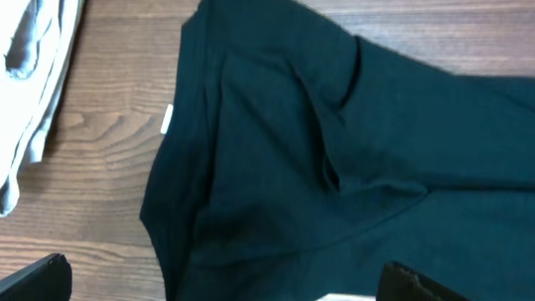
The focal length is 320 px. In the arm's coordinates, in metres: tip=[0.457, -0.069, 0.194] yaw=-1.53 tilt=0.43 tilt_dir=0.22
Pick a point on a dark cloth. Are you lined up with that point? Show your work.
Dark cloth: pixel (349, 159)
Going straight down, the gripper lands at: (242, 189)
Gap right in the image ≈ 0.091 m
Gap up in the image ≈ 0.028 m
Image right, in the arm's axes = (cos(yaw), sin(yaw)) = (cos(-1.53), sin(-1.53)) = (0.041, -0.999)
Image up, in the arm's axes = (-sin(yaw), cos(yaw)) = (0.999, 0.041)
Move = gap right · image right + gap up · image up = 0.091 · (0.041, -0.999) + 0.028 · (0.999, 0.041) = (0.032, -0.090) m
Goal = tip + move = (0.457, -0.069) + (0.032, -0.090) = (0.489, -0.159) m
Length of the move = √(0.032² + (-0.090)²) = 0.096 m
Lined up (within 0.02 m)? 0.096 ≥ 0.02, so no
